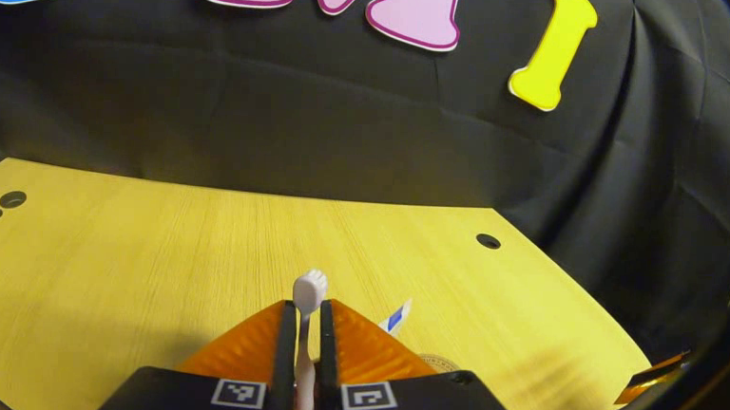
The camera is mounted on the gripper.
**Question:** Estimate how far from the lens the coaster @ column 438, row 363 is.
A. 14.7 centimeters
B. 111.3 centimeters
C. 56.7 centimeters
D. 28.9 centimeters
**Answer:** D.

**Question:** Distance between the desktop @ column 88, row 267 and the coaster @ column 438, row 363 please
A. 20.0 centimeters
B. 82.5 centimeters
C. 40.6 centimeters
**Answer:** C.

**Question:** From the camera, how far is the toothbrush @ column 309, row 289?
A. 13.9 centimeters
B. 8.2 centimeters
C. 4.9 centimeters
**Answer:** A.

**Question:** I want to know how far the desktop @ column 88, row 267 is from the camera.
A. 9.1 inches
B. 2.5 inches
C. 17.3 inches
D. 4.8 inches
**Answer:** A.

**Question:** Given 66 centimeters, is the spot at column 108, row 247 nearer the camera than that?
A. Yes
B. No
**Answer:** A.

